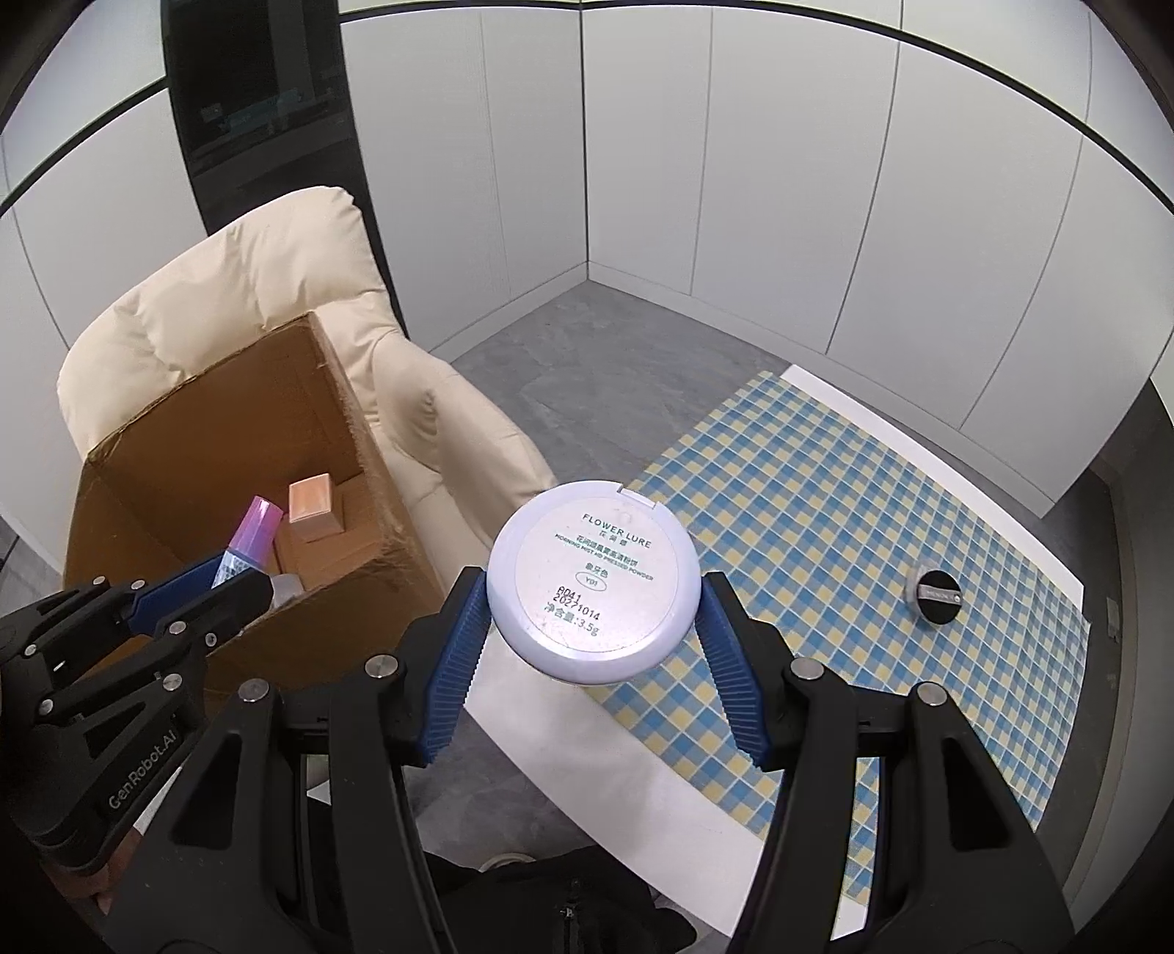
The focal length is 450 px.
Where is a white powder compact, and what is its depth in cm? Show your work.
Pixel: (593, 571)
Edges: (498, 537), (687, 630)
Apparent size = √((687 − 498)² + (630 − 537)²) = 211 px
Actual size ≈ 5.5 cm
Depth = focal length × actual size ÷ apparent size = 450 × 5.5 ÷ 211 = 11.7 cm
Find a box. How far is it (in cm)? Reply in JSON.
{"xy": [360, 597], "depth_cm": 20.0}
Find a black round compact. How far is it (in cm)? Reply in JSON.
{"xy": [931, 591], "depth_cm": 30.2}
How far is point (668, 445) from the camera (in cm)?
106.8
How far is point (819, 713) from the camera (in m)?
0.061
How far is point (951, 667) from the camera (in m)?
0.280
